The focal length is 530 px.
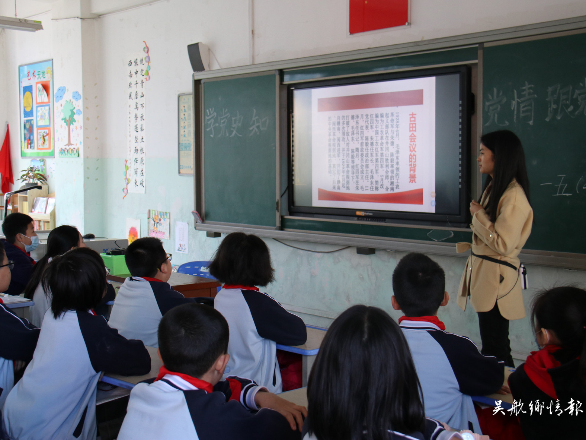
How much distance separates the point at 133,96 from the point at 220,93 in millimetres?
1411

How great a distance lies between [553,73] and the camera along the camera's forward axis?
2.71 meters

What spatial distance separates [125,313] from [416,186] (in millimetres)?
1901

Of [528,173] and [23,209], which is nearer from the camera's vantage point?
[528,173]

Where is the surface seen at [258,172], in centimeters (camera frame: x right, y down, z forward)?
(-27, -36, 403)

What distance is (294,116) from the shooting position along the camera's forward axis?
12.5ft

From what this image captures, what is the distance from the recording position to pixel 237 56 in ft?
14.0

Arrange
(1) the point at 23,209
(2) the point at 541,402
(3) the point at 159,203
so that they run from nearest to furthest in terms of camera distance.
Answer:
(2) the point at 541,402 < (3) the point at 159,203 < (1) the point at 23,209

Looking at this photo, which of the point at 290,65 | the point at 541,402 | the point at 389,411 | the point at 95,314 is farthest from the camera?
the point at 290,65

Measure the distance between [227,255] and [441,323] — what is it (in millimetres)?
863

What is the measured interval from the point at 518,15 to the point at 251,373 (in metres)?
2.35

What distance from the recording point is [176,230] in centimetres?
493

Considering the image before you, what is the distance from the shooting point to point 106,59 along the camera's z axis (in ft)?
18.0

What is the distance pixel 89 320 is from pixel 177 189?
3265 mm

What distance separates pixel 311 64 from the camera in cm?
365

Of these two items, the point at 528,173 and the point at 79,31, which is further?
the point at 79,31

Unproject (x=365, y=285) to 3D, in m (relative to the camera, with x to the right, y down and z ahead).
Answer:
(0.49, 0.44, 3.61)

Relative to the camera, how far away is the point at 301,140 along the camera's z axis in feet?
12.4

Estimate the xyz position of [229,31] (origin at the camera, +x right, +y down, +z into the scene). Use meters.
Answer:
(-0.52, -1.53, 4.32)

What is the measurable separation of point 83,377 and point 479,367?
3.93 feet

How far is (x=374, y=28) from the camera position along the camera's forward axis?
11.3 ft

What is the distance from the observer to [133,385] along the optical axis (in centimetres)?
165

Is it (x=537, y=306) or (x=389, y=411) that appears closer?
(x=389, y=411)
